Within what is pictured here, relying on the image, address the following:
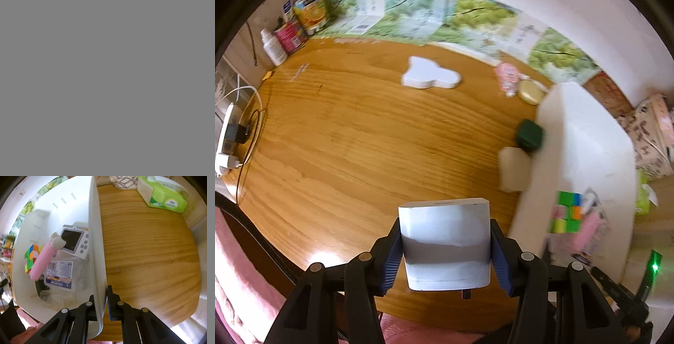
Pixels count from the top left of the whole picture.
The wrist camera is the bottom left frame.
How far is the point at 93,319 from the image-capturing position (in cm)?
6.7

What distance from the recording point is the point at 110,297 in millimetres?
88

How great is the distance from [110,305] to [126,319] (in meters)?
0.025

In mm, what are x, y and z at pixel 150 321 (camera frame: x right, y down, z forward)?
(40, 47, 48)

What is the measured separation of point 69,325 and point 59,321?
1.2 cm

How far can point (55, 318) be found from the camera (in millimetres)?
52

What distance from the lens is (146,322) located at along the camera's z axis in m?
0.049

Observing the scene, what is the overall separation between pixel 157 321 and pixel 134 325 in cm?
2.4

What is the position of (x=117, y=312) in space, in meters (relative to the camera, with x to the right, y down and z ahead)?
(0.013, 0.045, 0.069)

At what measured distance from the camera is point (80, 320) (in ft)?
0.176

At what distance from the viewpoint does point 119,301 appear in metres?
0.085

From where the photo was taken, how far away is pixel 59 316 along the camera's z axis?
5.5 cm

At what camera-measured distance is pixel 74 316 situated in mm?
62
